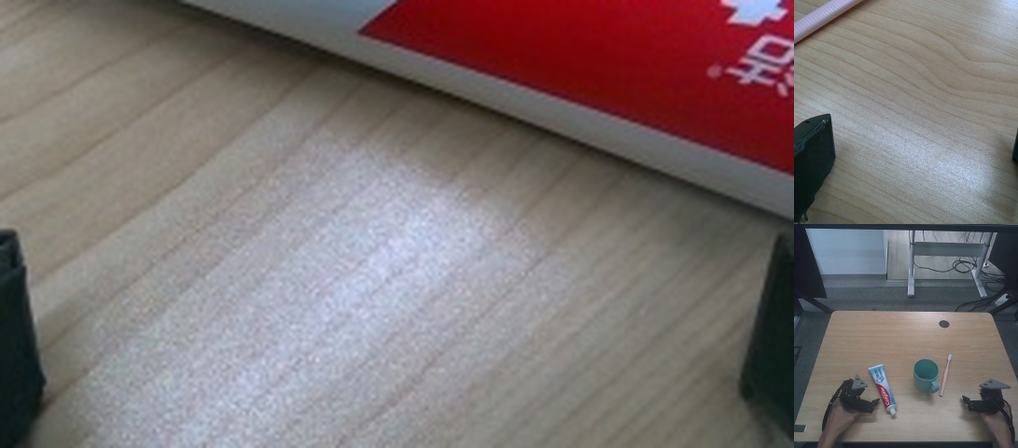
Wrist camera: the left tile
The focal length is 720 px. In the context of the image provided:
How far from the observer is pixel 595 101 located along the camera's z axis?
97 mm

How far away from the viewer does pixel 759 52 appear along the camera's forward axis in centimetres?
9.0

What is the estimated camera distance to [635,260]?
0.108 m

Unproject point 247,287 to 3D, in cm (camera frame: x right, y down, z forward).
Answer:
(-2.1, 0.9, 10.1)

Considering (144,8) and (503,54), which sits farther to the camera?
(144,8)

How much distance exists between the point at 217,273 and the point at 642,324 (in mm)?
61

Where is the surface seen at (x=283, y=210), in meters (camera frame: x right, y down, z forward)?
(-0.017, -0.002, 0.107)

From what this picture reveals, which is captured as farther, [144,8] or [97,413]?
[144,8]

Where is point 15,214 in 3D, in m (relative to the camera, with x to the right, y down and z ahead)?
(-0.057, -0.002, 0.103)

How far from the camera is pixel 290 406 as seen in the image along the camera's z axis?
0.094 metres

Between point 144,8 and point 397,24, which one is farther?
point 144,8

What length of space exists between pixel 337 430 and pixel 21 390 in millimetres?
39

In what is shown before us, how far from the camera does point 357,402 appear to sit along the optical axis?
95 mm

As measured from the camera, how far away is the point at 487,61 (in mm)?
99

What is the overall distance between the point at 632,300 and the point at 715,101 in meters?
0.030

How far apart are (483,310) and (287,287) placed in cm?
2.8

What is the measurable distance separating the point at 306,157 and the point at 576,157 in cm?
4.2

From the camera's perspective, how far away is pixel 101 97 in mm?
113

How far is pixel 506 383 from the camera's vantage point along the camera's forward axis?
9.8 cm

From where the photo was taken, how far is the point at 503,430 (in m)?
0.096
